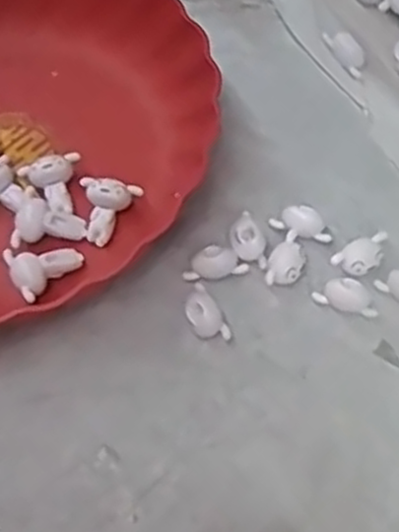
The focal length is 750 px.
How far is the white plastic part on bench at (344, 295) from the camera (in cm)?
39.3
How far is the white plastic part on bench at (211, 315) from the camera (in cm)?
38.5
